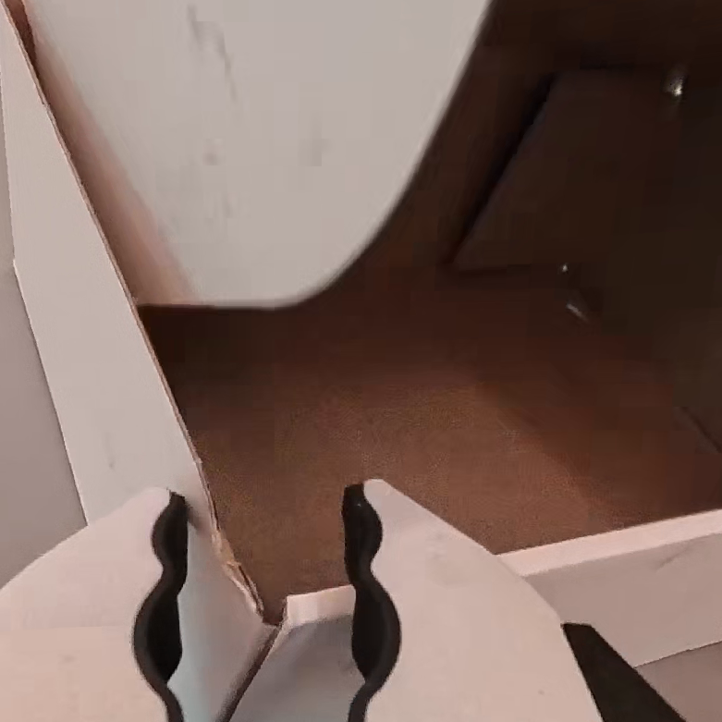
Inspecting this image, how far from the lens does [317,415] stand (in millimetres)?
303

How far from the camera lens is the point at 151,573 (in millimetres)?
95

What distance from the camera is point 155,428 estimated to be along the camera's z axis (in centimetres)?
14.9

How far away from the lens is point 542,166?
0.379 m

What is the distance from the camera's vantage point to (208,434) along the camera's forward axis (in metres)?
0.275
